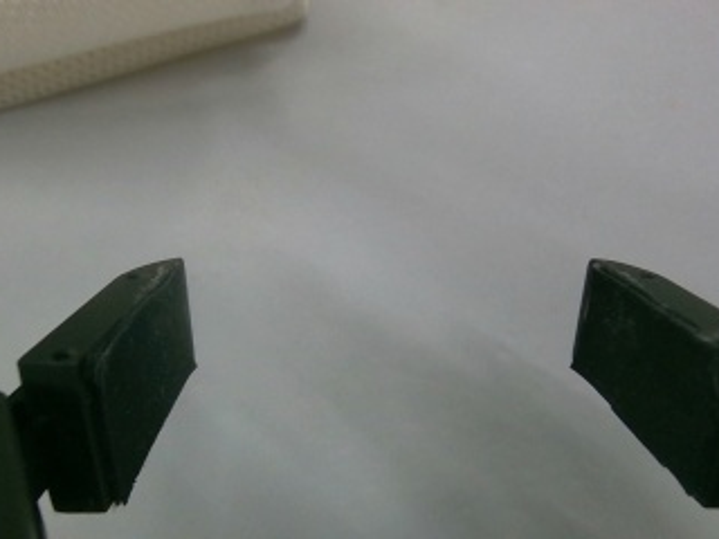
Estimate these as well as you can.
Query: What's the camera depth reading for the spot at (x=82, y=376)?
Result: 2.5 inches
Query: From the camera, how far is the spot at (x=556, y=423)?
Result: 4.7 inches
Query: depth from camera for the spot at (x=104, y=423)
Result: 2.6 inches
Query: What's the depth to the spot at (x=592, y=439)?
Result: 4.6 inches
